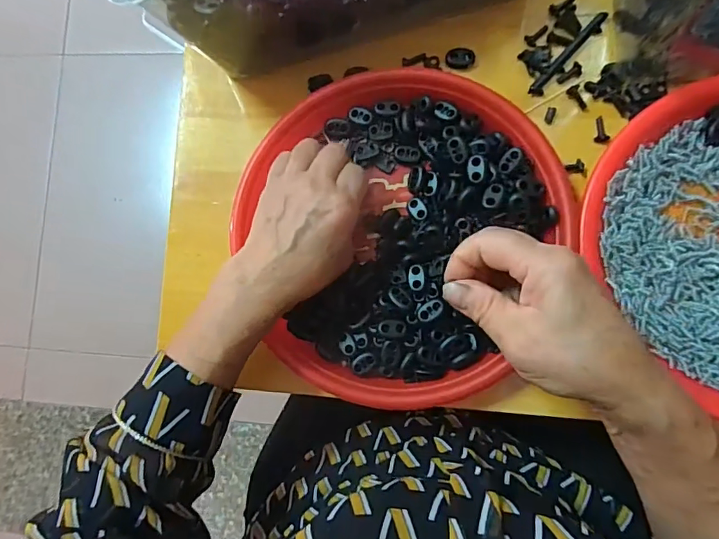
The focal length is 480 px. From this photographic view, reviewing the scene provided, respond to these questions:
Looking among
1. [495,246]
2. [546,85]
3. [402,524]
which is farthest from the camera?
[546,85]

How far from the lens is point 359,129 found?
14.71 inches

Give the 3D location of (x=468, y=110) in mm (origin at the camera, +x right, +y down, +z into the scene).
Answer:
(78, -114, 352)

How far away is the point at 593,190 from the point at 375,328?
0.177 metres

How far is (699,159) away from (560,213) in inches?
4.16

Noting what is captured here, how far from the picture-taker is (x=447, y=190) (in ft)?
1.151

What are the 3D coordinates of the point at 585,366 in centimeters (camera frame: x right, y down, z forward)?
(10.7, 4.6, 23.6)

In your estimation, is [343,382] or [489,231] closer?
[489,231]

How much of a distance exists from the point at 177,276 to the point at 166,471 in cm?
15.6

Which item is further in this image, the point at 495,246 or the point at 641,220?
the point at 641,220

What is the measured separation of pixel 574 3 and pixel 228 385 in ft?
1.229

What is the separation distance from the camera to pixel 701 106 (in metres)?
0.342

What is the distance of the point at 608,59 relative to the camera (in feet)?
1.200

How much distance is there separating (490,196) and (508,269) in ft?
0.293

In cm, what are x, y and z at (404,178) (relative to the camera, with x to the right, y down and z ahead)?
(3.4, -6.9, 37.2)

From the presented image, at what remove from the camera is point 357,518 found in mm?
237

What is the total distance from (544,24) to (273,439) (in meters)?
0.445

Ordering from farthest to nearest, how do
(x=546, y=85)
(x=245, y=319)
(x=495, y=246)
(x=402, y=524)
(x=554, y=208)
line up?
(x=546, y=85) → (x=554, y=208) → (x=245, y=319) → (x=495, y=246) → (x=402, y=524)

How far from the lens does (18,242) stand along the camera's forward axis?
1455 millimetres

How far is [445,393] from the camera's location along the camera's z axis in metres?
0.342

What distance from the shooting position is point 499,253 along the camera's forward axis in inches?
10.37

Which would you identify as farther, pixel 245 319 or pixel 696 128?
pixel 696 128

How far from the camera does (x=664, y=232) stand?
0.344 m
